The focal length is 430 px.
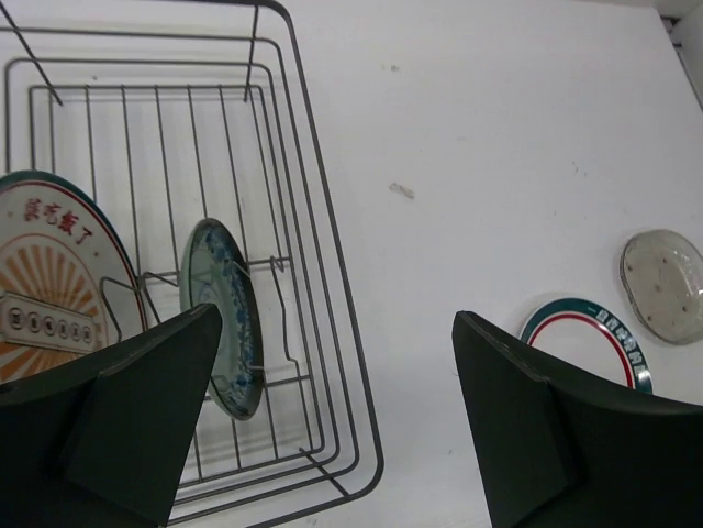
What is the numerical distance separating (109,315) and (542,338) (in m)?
0.425

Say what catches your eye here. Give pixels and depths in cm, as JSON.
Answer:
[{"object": "orange sunburst", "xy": [55, 286], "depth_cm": 27.7}]

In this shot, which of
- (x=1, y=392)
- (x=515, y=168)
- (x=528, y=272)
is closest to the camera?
(x=1, y=392)

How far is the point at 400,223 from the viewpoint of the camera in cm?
47.4

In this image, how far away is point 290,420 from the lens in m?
0.386

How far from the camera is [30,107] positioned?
397 millimetres

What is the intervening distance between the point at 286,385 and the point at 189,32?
39.2cm

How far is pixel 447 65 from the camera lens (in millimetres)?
560

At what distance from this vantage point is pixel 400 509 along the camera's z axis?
0.390 meters

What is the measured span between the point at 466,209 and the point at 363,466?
29.9cm

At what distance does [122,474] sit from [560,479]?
0.086 meters

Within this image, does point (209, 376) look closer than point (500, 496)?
No

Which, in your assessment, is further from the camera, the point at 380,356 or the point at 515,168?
the point at 515,168

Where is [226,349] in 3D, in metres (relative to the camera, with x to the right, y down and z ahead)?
(-0.097, 0.063, 0.334)

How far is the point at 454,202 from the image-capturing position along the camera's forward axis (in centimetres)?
50.0

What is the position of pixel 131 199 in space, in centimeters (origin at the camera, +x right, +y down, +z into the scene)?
(-20.4, -6.3, 39.8)

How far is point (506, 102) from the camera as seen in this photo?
1.867ft

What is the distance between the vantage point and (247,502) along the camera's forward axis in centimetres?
35.7
